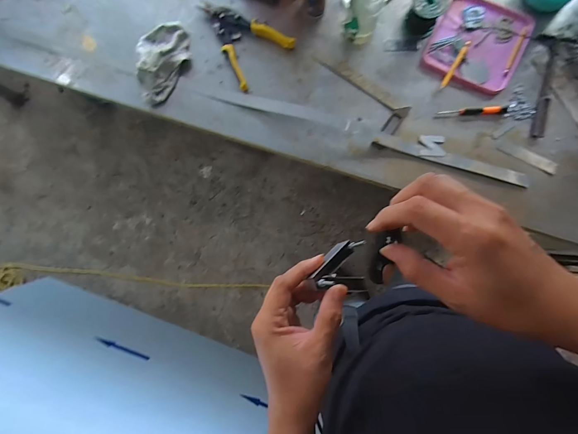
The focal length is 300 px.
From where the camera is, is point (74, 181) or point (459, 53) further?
point (74, 181)

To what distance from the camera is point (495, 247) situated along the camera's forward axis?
0.20 m

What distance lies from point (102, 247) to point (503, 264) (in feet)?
5.35

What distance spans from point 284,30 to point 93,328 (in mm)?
1215

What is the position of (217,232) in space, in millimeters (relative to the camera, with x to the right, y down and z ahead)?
(-333, 70, 1411)

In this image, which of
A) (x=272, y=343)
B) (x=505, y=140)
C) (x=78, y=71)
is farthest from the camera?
(x=78, y=71)

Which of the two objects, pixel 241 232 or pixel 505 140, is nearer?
pixel 505 140

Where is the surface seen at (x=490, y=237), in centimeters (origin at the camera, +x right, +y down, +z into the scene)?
(13.1, 1.3, 19.9)

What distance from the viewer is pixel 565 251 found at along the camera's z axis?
63.1 cm

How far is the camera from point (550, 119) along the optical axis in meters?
0.64

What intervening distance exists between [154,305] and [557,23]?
165.6 centimetres

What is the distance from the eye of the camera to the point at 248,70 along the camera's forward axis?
0.70 meters

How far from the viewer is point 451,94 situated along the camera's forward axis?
654 millimetres

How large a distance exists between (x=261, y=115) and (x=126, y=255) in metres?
1.09

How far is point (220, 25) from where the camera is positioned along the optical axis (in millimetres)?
684

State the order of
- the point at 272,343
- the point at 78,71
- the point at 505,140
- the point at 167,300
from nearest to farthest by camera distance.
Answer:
1. the point at 272,343
2. the point at 505,140
3. the point at 78,71
4. the point at 167,300

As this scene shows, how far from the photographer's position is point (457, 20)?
0.66m

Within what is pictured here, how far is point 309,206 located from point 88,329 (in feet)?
3.32

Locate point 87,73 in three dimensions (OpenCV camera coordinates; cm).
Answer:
(-47.8, -33.9, 72.2)

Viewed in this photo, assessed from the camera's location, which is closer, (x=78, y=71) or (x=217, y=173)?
(x=78, y=71)

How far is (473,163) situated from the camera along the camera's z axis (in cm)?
64.8

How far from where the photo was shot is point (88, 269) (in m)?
1.47

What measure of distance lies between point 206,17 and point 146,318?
1148 millimetres
